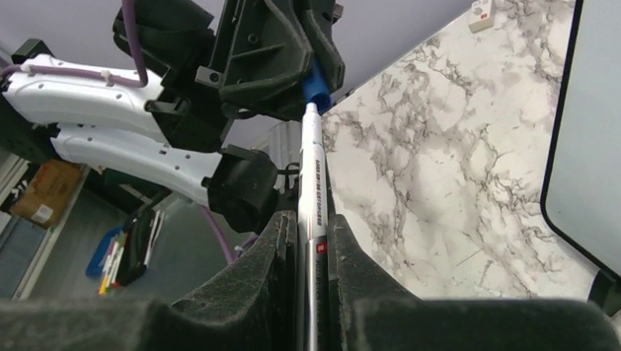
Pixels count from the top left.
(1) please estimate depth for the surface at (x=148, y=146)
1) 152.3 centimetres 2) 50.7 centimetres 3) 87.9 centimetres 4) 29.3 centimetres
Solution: 2
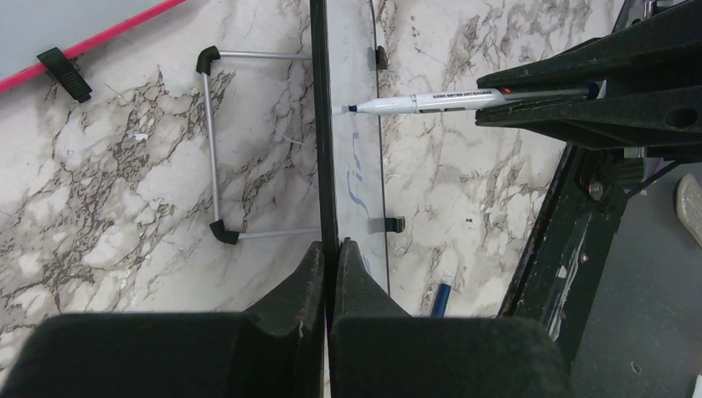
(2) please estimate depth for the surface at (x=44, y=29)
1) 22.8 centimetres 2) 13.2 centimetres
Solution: 1
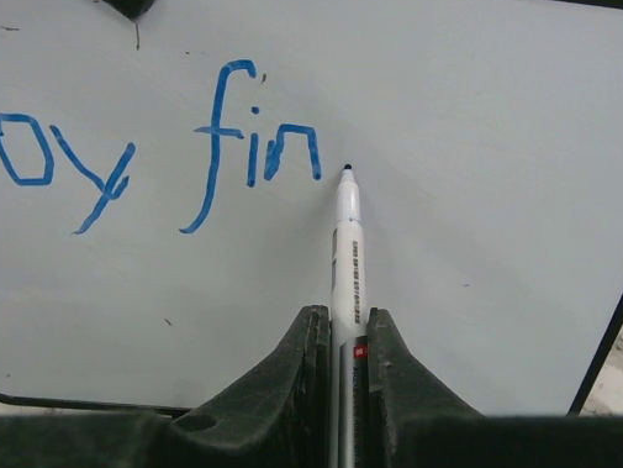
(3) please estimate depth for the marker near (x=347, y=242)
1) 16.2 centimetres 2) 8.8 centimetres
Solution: 1
